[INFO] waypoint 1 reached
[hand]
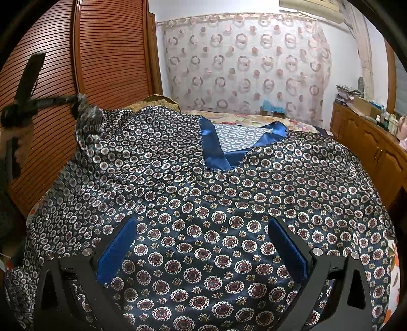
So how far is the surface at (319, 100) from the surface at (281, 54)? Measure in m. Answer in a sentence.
A straight line from the surface at (319, 100) to the surface at (281, 54) would be 0.75 meters long.

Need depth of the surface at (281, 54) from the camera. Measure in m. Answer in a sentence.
The estimated depth of the surface at (281, 54) from the camera is 1.36 meters.

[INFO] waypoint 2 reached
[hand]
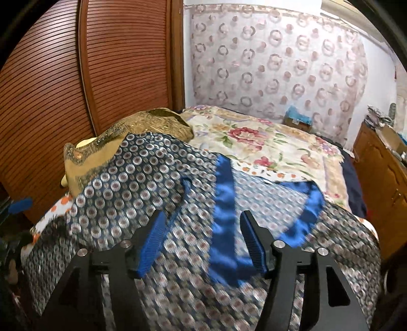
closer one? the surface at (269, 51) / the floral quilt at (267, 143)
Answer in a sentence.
Between the surface at (269, 51) and the floral quilt at (267, 143), the lens is nearest to the floral quilt at (267, 143).

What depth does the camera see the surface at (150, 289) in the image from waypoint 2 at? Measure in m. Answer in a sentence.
The surface at (150, 289) in the image from waypoint 2 is at a depth of 0.12 meters.

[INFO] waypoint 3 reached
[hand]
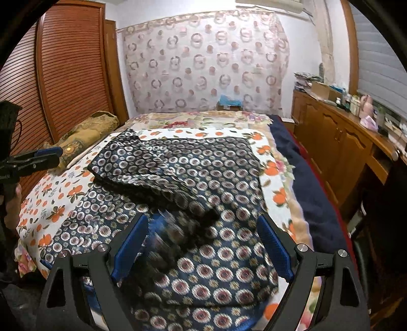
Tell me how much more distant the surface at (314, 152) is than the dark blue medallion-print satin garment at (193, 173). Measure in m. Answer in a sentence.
The depth offset of the surface at (314, 152) relative to the dark blue medallion-print satin garment at (193, 173) is 1.06 meters.

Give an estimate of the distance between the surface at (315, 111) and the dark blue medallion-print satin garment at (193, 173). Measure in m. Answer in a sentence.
distance from the surface at (315, 111) to the dark blue medallion-print satin garment at (193, 173) is roughly 1.67 meters

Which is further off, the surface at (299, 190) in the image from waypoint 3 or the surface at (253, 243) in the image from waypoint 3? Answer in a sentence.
Of the two, the surface at (299, 190) in the image from waypoint 3 and the surface at (253, 243) in the image from waypoint 3, the farther is the surface at (299, 190) in the image from waypoint 3.

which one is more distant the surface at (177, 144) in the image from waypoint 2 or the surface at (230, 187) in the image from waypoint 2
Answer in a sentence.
Ranking the surface at (177, 144) in the image from waypoint 2 and the surface at (230, 187) in the image from waypoint 2 by depth, the farther comes out as the surface at (177, 144) in the image from waypoint 2.

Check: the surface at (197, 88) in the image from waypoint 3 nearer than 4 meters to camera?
yes

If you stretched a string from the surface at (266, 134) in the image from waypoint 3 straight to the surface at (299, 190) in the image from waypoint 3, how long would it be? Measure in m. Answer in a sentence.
The vector from the surface at (266, 134) in the image from waypoint 3 to the surface at (299, 190) in the image from waypoint 3 has a length of 0.58 meters.

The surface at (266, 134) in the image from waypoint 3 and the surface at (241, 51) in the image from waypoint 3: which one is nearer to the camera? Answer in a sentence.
Of the surface at (266, 134) in the image from waypoint 3 and the surface at (241, 51) in the image from waypoint 3, the camera is closer to the surface at (266, 134) in the image from waypoint 3.

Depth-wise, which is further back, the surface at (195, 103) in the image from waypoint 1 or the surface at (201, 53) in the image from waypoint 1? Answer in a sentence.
Of the surface at (195, 103) in the image from waypoint 1 and the surface at (201, 53) in the image from waypoint 1, the more distant from the viewpoint is the surface at (195, 103) in the image from waypoint 1.

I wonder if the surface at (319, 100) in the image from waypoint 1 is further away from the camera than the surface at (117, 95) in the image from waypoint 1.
yes

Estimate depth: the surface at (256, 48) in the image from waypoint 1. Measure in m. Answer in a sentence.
From where the picture was taken, the surface at (256, 48) in the image from waypoint 1 is about 1.44 meters away.

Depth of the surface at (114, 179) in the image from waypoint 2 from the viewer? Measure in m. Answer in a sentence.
From the lens, the surface at (114, 179) in the image from waypoint 2 is about 0.22 meters away.

